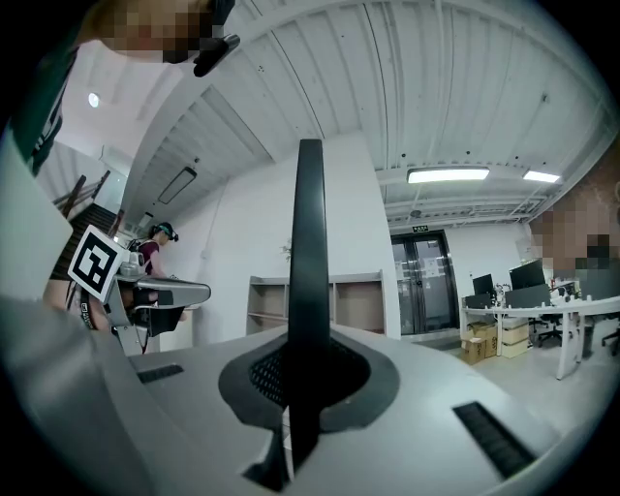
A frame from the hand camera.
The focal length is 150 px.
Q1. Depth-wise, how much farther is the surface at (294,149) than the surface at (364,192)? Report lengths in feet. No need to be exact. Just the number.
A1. 3

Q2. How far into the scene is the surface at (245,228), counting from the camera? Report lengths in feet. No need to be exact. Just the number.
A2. 7

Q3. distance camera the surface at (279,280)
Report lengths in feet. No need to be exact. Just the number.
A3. 5

